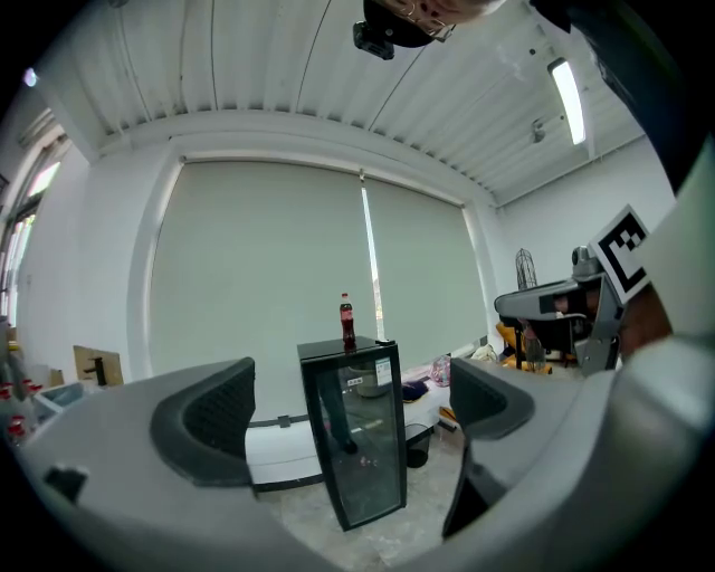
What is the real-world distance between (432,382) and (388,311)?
849 mm

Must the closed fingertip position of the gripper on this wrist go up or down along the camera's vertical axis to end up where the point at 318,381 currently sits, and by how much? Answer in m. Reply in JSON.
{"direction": "down", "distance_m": 0.278}

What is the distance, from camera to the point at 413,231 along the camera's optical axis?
65.72 inches

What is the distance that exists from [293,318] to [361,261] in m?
0.68

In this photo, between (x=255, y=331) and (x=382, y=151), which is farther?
(x=382, y=151)

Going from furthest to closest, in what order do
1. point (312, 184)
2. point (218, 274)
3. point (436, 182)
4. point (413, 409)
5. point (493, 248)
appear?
1. point (493, 248)
2. point (436, 182)
3. point (312, 184)
4. point (413, 409)
5. point (218, 274)

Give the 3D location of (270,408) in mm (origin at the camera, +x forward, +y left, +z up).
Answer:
(892, 586, -829)

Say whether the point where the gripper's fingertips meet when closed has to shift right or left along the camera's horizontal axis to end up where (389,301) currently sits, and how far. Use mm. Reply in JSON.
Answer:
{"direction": "right", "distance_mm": 247}

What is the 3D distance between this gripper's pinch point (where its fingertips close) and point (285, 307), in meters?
1.08

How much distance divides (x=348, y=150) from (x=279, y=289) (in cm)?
137.4

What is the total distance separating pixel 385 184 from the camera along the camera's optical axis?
1650 millimetres

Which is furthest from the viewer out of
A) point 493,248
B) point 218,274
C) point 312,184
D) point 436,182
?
point 493,248

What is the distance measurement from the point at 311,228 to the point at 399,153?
129.2 centimetres

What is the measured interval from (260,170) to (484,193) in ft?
10.44

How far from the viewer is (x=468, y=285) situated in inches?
75.86

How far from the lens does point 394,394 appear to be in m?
0.60

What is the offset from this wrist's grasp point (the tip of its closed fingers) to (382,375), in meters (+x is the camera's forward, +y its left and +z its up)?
(0.489, -0.083, -0.303)

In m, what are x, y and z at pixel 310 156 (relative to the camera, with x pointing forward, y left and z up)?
(1.260, 0.437, 1.136)

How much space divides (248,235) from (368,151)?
1336 mm

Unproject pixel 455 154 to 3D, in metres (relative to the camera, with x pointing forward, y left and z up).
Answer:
(1.640, -1.214, 1.636)

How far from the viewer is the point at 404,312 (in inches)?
56.72

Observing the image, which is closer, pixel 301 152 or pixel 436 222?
pixel 301 152

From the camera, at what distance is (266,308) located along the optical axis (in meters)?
1.01

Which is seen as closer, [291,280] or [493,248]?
[291,280]

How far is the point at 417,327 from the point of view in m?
1.47

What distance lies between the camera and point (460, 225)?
211.9 cm

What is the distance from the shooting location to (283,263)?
1.10m
